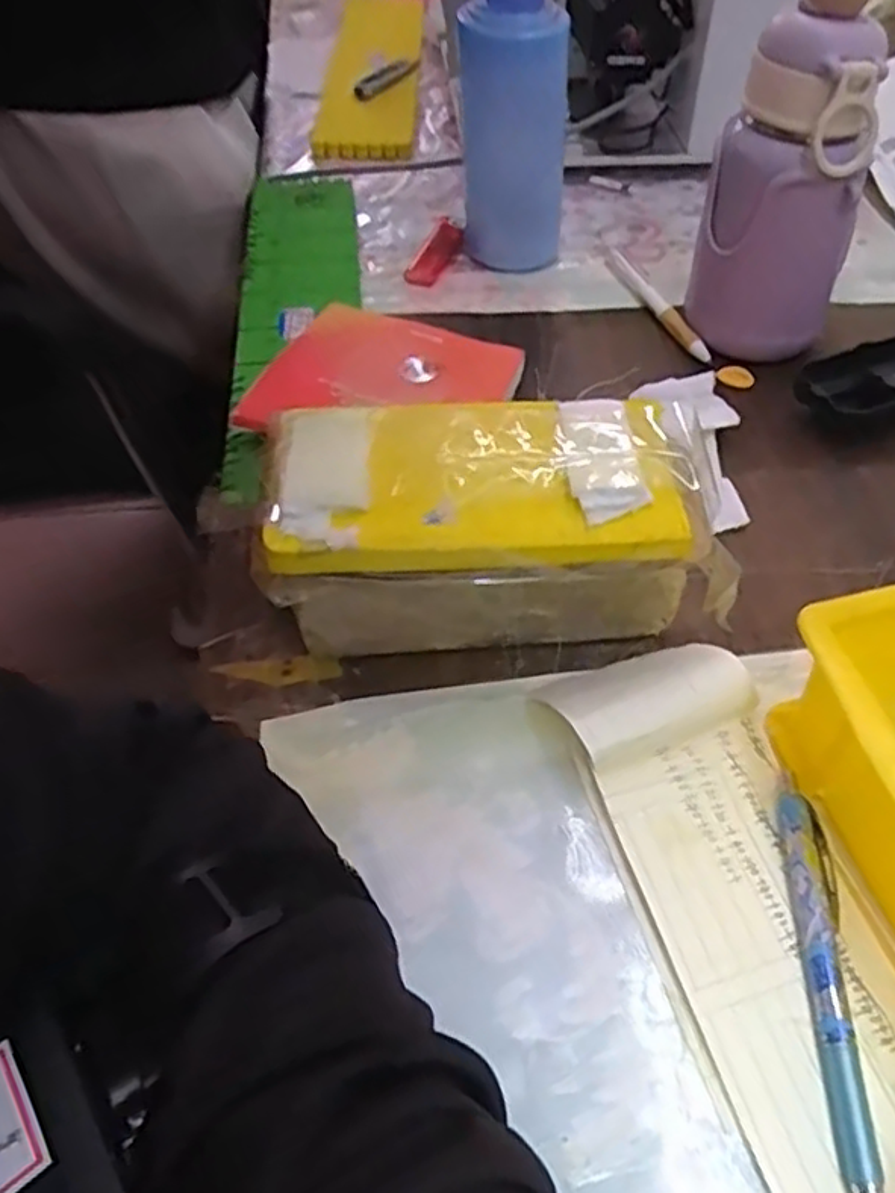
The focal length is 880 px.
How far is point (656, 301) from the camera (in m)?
0.568
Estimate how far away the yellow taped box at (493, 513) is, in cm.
36.1
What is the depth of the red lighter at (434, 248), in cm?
61.0
